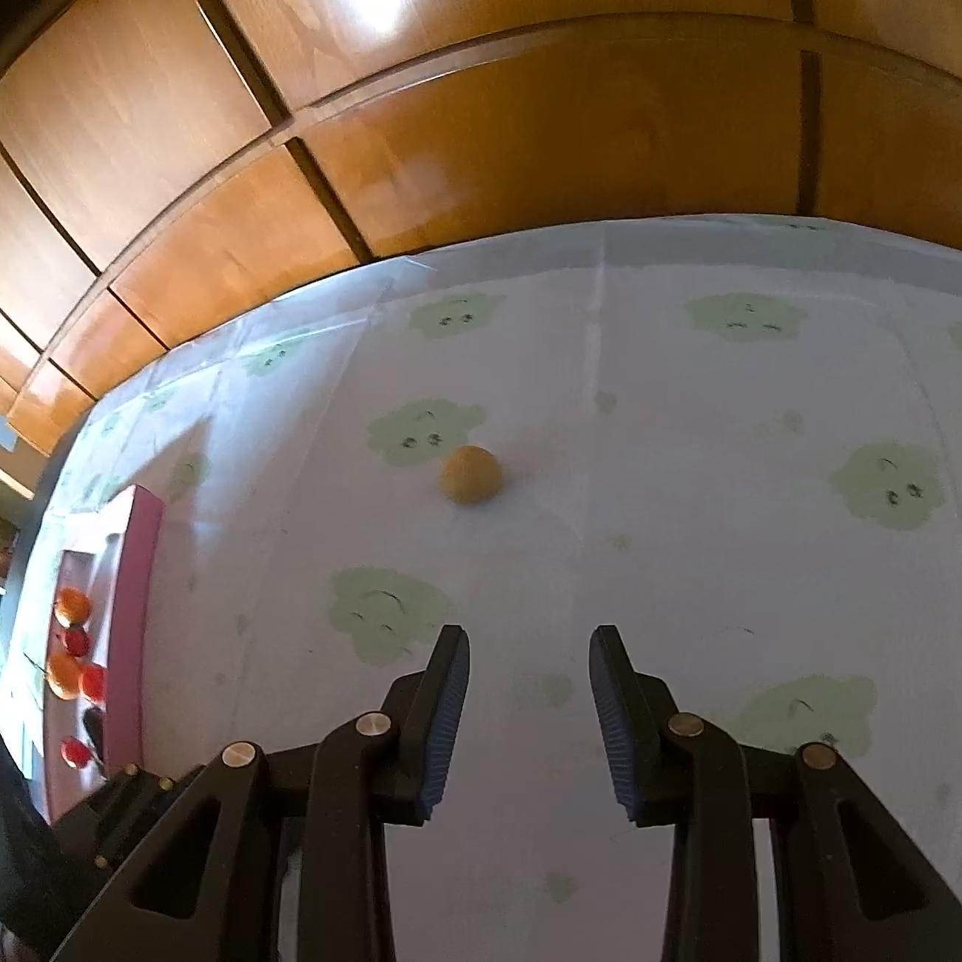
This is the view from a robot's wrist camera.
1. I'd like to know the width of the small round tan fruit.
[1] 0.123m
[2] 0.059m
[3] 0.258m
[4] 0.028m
4
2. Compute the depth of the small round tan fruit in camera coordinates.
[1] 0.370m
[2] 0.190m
2
